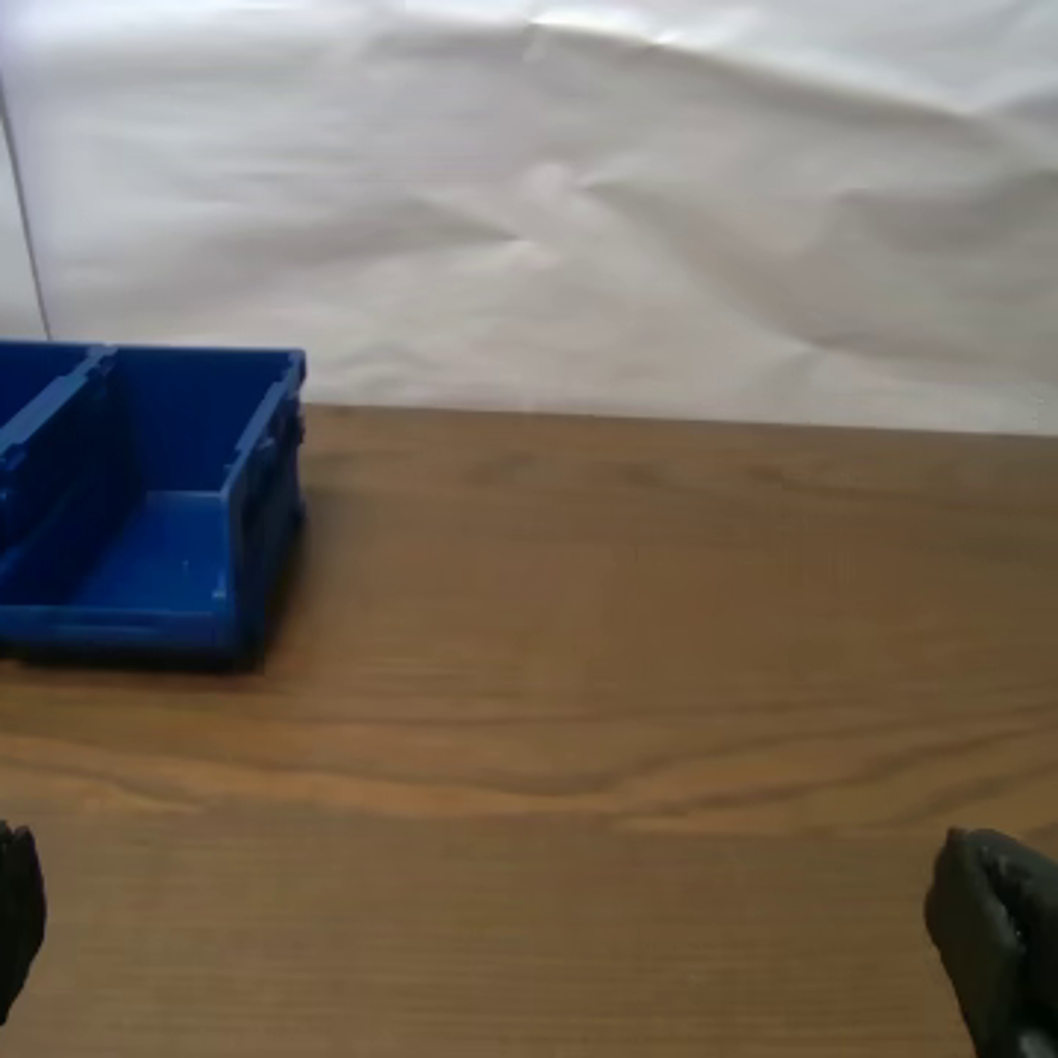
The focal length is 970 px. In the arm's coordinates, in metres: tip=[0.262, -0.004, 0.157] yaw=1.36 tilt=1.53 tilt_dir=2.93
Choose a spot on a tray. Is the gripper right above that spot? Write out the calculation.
Tray: at (133, 483)
Where the gripper would land: below the picture
Error right in the picture ≈ -0.185 m
Error up in the picture ≈ 0.357 m
Picture right, in the arm's axes = (cos(yaw), sin(yaw)) = (cos(1.36), sin(1.36)) = (0.209, 0.978)
Picture up, in the arm's axes = (-sin(yaw), cos(yaw)) = (-0.978, 0.209)
Move = error right × picture right + error up × picture up = -0.185 × (0.209, 0.978) + 0.357 × (-0.978, 0.209) = (-0.388, -0.106) m
Goal = tip + move = (0.262, -0.004) + (-0.388, -0.106) = (-0.126, -0.110) m
Distance to move = √((-0.388)² + (-0.106)²) = 0.402 m
Lined up (within 0.02 m)? 0.402 ≥ 0.02, so no
